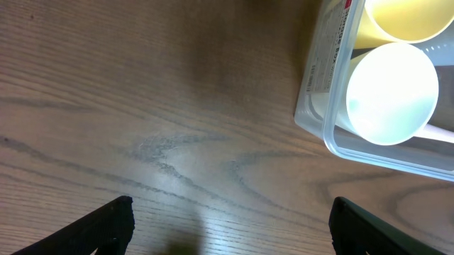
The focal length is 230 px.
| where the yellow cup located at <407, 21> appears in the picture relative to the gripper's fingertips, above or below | Above. |
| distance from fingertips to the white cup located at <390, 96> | 16.9 cm. |
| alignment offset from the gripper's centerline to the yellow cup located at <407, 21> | Right by 15.2 cm, then up by 7.0 cm. |
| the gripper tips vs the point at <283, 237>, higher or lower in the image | Higher. |
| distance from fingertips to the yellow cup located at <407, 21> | 22.1 cm. |
